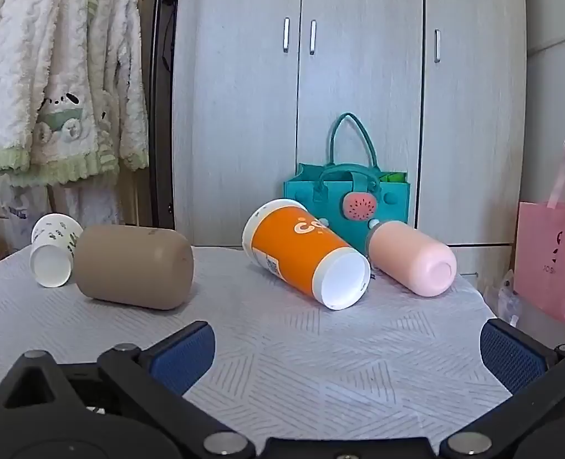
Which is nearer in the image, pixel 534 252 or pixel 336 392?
pixel 336 392

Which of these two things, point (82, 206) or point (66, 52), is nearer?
point (66, 52)

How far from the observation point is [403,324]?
0.358 m

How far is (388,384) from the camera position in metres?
0.267

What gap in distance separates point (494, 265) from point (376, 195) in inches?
22.69

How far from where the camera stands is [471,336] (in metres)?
0.329

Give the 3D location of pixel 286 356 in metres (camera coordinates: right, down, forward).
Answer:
(0.002, 0.097, 0.308)

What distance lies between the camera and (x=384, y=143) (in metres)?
1.121

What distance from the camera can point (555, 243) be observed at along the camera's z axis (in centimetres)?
84.5

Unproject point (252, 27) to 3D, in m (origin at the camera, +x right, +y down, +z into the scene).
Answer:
(-0.098, -0.555, 1.050)

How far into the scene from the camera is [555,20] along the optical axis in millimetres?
900

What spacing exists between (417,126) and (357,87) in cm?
20.5

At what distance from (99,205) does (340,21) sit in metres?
0.869

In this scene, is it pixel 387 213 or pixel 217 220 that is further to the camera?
pixel 217 220

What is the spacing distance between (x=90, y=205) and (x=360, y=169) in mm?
782

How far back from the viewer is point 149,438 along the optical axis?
5.7cm

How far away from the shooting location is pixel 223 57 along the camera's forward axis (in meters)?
1.073

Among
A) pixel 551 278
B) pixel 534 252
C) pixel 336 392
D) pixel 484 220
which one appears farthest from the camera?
pixel 484 220

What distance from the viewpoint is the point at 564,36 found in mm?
865

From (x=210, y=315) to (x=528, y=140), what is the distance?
3.890 feet

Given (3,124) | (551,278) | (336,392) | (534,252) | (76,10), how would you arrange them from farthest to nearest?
1. (534,252)
2. (551,278)
3. (76,10)
4. (3,124)
5. (336,392)

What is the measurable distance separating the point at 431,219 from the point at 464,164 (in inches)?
7.67

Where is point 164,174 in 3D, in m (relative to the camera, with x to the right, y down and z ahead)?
(-0.372, -0.169, 1.257)
